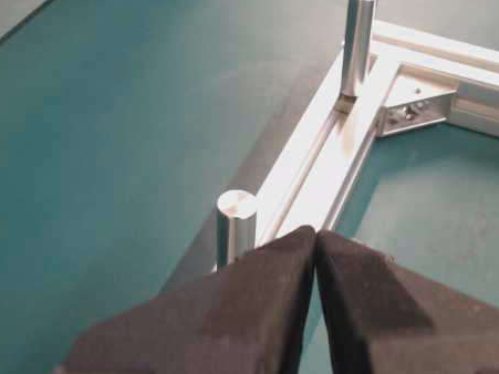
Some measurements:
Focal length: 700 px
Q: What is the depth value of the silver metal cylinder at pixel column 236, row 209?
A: I'd estimate 20.1cm.
